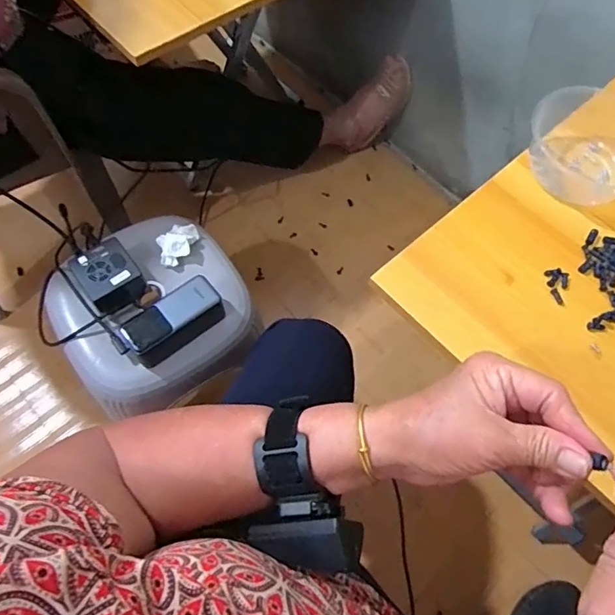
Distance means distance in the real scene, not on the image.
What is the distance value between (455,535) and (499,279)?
1.684ft

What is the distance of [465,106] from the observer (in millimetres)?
975

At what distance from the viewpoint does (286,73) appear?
4.625ft

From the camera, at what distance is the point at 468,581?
0.767 metres

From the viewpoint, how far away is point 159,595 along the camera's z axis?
20.8 cm

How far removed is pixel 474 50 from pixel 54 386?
99.0 cm

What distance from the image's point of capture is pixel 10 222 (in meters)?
1.000

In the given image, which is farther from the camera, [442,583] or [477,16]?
[477,16]

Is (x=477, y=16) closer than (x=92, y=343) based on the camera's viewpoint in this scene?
No

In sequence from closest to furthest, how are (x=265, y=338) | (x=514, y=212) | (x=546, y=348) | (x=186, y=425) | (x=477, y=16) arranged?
(x=186, y=425)
(x=546, y=348)
(x=514, y=212)
(x=265, y=338)
(x=477, y=16)

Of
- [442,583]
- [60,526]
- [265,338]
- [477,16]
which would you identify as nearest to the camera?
[60,526]

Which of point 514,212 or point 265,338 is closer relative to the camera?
point 514,212

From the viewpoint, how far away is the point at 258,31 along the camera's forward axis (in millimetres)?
1320

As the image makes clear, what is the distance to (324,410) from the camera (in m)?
0.292

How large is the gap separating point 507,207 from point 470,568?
591 mm

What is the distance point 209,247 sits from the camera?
2.295 feet

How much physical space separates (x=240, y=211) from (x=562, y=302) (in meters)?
0.764

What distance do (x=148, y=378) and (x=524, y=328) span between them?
438 mm

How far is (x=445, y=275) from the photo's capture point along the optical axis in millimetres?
484

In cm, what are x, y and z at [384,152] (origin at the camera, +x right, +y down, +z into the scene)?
(19.0, -38.1, 118.2)

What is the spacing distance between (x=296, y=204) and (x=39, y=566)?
3.275 feet

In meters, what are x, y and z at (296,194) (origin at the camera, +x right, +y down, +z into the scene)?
(-0.025, -0.265, 1.128)

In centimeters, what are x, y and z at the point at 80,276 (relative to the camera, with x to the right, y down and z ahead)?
(-29.5, -4.0, 62.2)
